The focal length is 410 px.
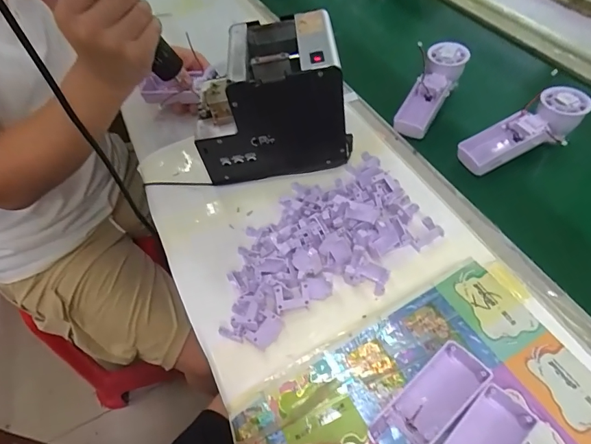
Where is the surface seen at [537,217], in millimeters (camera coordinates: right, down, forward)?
(356, -6, 594)

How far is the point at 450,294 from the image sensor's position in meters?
0.398

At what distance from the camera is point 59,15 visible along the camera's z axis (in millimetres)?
404

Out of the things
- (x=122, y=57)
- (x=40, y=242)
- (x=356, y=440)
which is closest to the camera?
(x=356, y=440)

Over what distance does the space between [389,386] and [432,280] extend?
0.117 m

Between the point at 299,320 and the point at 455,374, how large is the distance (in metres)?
0.154

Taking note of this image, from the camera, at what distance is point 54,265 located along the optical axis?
696 mm

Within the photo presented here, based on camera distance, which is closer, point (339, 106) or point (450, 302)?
point (450, 302)

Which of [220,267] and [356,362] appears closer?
[356,362]

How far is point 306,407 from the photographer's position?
1.175 ft

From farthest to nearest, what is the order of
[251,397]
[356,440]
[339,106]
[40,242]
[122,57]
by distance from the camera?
[40,242] → [339,106] → [122,57] → [251,397] → [356,440]

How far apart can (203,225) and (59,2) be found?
26.7 centimetres

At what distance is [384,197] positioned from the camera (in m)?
0.464

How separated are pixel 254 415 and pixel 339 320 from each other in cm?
12.0

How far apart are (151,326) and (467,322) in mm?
493

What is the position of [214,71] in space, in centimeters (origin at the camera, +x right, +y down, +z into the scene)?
(-11.7, -21.7, 60.0)

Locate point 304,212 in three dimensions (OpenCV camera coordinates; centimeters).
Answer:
(1.0, -1.1, 48.2)

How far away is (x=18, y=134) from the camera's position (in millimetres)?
479

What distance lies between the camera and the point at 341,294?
0.426 m

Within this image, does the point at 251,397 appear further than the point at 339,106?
No

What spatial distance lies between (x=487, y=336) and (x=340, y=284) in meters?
0.149

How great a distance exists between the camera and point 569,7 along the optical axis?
70.2cm

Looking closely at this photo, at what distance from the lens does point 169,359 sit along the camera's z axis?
2.192 feet
